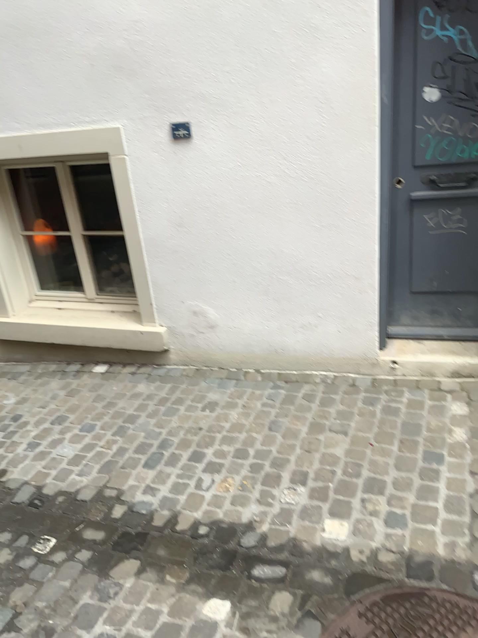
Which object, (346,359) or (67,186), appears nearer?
(346,359)

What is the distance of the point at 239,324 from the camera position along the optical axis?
3.05 metres

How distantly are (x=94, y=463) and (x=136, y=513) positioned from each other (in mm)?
452

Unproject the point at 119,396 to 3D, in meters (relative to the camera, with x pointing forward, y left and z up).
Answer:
(3.18, 0.71, -0.50)

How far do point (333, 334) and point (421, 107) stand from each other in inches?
46.9

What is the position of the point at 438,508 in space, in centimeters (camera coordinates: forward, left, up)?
(207, -78, -76)

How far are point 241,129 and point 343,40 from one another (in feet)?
1.98

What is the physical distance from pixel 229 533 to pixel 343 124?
1.84 meters

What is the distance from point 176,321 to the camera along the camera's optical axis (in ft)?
10.5

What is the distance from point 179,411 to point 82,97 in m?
1.76

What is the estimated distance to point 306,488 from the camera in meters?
2.27

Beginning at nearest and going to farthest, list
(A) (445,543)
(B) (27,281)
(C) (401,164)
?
(A) (445,543) < (C) (401,164) < (B) (27,281)

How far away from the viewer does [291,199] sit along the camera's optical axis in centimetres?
265

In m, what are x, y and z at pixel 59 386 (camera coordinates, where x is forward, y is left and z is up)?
(3.40, 1.14, -0.47)

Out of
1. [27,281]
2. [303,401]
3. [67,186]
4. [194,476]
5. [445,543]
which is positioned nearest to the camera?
[445,543]

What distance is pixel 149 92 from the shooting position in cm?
268

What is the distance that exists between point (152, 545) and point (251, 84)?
207cm

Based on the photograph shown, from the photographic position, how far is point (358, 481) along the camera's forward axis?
2264 mm

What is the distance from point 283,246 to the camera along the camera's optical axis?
2770 millimetres

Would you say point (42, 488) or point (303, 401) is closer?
point (42, 488)

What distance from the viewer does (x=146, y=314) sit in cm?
329

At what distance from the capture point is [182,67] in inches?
101
